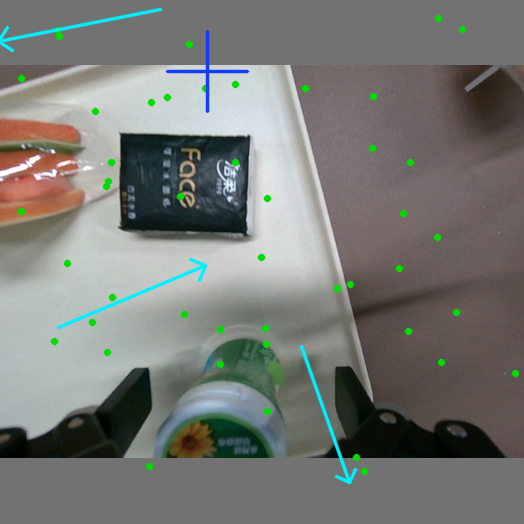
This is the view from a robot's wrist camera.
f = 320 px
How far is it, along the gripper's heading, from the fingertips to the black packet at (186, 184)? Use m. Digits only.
0.025
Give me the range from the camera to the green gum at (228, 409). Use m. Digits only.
0.121
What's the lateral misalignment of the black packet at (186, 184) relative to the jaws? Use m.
left 0.033
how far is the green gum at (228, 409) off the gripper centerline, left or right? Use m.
left 0.004
